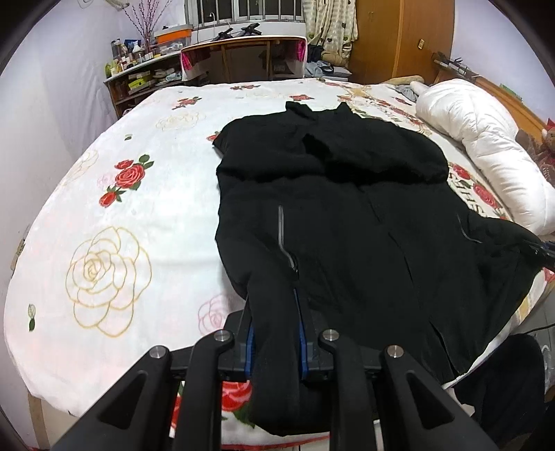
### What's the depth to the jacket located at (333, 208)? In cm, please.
About 31.4 centimetres from the camera.

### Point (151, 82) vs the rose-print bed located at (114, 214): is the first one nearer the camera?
Nope.

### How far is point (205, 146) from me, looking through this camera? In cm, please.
Depth: 49.4 centimetres.

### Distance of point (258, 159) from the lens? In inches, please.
The camera is 14.0 inches from point (258, 159).

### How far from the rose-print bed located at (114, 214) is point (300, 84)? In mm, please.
Best guess: 1124 millimetres.

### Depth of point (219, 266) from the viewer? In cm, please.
28.7 centimetres from the camera.

